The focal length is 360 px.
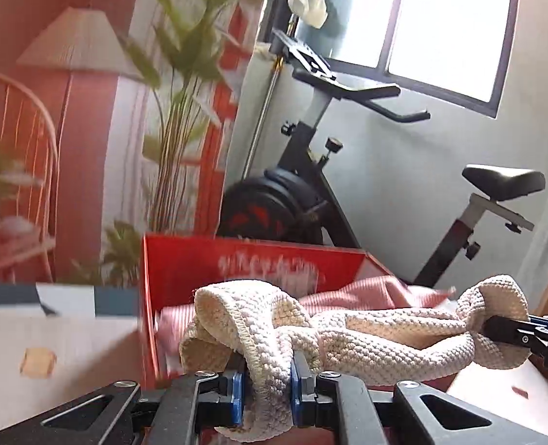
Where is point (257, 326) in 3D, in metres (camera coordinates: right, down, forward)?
(-0.006, 0.038, 0.131)

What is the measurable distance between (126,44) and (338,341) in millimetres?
729

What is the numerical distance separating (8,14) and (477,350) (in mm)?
789

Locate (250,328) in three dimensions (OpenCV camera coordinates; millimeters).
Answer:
(-9, 39, 130)

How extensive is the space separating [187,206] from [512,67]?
118.6cm

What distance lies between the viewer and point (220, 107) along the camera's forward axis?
933 mm

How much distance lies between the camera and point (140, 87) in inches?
28.33

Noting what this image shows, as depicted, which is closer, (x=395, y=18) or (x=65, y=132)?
(x=65, y=132)

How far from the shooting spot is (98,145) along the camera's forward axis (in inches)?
27.31

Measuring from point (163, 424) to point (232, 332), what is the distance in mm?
63

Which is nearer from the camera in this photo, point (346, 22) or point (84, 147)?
point (84, 147)

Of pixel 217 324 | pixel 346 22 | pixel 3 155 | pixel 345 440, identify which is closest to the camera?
pixel 345 440

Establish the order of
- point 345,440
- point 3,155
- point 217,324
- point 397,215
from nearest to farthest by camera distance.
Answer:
1. point 345,440
2. point 217,324
3. point 3,155
4. point 397,215

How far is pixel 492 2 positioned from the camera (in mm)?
1086

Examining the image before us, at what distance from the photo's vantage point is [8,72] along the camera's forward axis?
471 mm

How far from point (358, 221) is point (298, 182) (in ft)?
1.104

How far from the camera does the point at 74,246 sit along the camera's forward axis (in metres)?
0.728

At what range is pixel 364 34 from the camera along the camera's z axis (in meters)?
1.448

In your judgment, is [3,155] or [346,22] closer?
[3,155]

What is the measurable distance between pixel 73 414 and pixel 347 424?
2.66 inches

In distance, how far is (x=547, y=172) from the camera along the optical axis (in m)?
0.956

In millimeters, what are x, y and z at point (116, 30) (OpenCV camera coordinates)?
(-310, -401, 615)

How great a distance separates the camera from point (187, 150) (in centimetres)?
89.6
